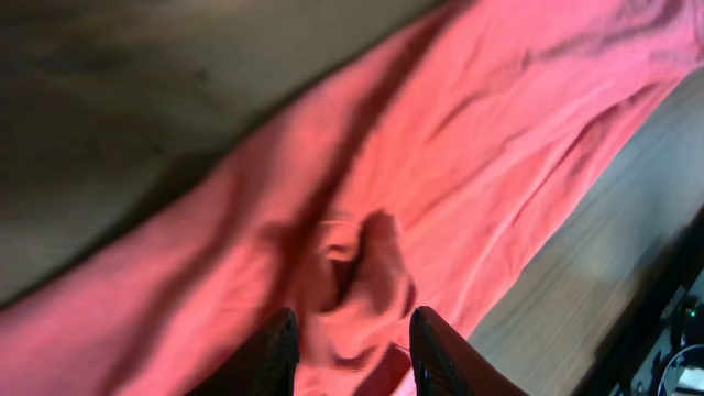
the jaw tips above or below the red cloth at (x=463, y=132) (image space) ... below
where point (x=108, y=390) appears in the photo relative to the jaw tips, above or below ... below
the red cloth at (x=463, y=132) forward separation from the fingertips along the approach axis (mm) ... 138
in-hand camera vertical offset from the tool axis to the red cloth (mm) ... up by 14
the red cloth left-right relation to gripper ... right
